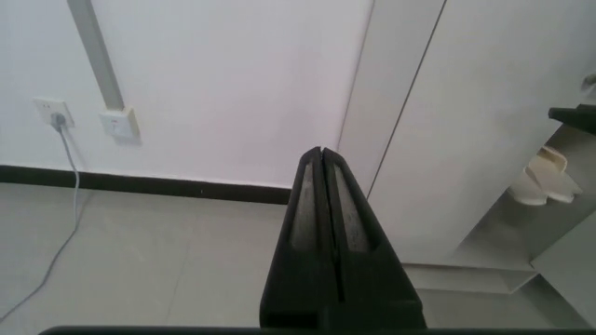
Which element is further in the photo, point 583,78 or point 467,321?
point 467,321

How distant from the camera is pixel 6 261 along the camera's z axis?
0.643m

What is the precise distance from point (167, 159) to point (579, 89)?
748mm

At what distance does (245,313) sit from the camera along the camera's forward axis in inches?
24.64

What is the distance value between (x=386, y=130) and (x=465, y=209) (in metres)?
0.220

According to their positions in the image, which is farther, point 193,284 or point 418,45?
point 193,284

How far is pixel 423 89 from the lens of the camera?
34.4 cm

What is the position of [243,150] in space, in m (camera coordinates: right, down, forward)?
(-0.126, -0.047, 0.710)

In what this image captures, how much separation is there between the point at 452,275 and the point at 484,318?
108 mm

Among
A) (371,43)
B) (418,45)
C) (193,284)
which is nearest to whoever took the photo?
(418,45)

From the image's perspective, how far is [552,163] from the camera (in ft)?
1.991

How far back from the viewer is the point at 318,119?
25.76 inches

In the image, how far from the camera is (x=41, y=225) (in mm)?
705

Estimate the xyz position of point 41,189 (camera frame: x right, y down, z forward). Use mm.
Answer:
(-656, 49, 767)

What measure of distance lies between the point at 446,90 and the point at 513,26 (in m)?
0.084

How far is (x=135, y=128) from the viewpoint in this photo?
25.99 inches

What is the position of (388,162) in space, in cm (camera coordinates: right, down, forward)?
(12.7, -1.1, 42.0)

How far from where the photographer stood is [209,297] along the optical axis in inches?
25.16

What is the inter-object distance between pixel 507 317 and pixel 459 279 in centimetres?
12.4

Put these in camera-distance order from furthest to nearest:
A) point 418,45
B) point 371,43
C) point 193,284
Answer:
point 193,284 > point 371,43 > point 418,45

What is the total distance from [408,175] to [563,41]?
22.4 cm

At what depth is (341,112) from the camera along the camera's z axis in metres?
0.642

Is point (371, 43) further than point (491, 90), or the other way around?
point (371, 43)
